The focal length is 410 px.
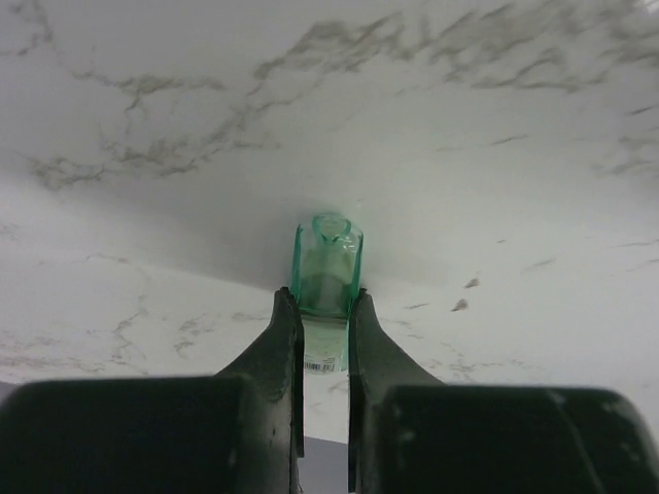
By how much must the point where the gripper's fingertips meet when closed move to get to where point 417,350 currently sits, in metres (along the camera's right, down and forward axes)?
(0.038, 0.026, 0.028)

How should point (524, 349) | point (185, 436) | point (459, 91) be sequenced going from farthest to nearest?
point (524, 349) > point (459, 91) > point (185, 436)

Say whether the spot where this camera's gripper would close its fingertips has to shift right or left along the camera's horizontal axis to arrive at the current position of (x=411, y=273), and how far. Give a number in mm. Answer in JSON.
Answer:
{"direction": "right", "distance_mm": 28}

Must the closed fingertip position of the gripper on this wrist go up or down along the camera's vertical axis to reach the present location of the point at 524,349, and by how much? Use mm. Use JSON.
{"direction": "down", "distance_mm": 24}

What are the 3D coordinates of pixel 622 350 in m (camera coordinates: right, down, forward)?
(0.116, 0.041, 0.162)

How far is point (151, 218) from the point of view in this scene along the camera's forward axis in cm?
13.3

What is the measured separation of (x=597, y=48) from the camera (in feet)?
0.270

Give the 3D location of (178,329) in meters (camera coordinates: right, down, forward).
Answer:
(-0.072, 0.038, 0.185)

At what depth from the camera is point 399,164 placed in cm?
10.8

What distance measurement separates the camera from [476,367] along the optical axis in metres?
0.184

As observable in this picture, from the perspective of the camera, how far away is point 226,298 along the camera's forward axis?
0.163 metres

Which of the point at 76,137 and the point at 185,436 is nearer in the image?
the point at 185,436

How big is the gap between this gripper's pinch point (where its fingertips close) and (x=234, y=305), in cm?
4.3

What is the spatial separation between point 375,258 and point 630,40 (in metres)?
0.085

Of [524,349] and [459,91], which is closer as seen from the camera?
[459,91]

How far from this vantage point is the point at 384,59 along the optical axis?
8.8 cm

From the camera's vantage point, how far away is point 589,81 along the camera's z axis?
0.087 metres

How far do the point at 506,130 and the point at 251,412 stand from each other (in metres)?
0.091

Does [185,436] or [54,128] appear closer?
[185,436]

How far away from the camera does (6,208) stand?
0.136 meters

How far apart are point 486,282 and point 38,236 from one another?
162mm

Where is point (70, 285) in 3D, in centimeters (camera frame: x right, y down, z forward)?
(-11.1, 1.6, 16.8)

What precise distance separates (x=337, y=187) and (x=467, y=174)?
3.6 cm

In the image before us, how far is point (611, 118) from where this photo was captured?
93 mm

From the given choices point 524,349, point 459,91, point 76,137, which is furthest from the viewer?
point 524,349

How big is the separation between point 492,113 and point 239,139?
0.210 feet
